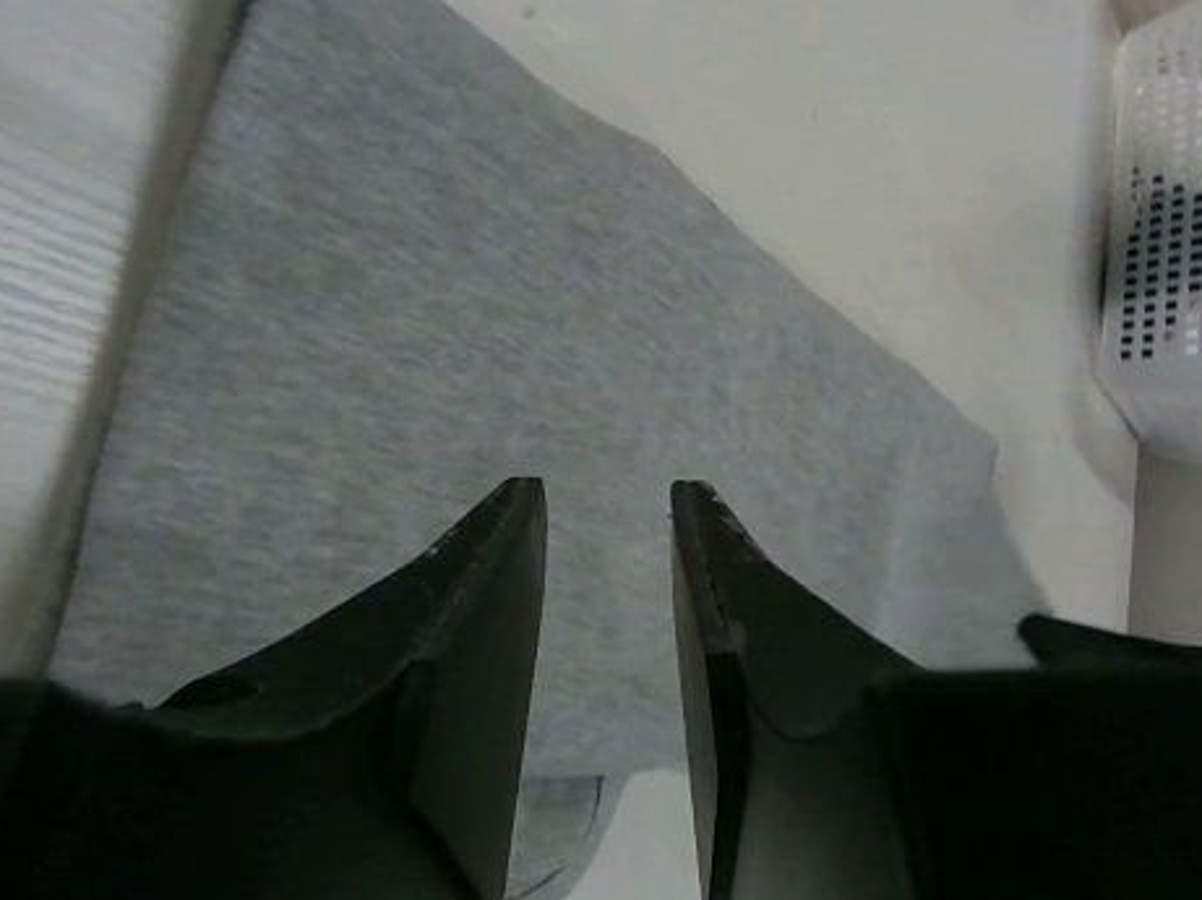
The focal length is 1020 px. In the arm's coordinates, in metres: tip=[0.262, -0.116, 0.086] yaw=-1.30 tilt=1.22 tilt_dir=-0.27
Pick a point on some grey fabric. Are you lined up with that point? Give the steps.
Grey fabric: pixel (436, 285)
Going straight down, the gripper lands at: (288, 491)
Error right in the image ≈ 0.035 m
Error up in the image ≈ 0.044 m
Image right, in the arm's axes = (cos(yaw), sin(yaw)) = (cos(-1.30), sin(-1.30)) = (0.267, -0.964)
Image up, in the arm's axes = (-sin(yaw), cos(yaw)) = (0.964, 0.267)
Move = error right * image right + error up * image up = 0.035 * (0.267, -0.964) + 0.044 * (0.964, 0.267) = (0.052, -0.022) m
Target = tip + move = (0.262, -0.116) + (0.052, -0.022) = (0.314, -0.138) m
Distance to move = sqrt(0.052^2 + (-0.022)^2) = 0.056 m
Lined up (within 0.02 m)? 0.056 >= 0.02, so no
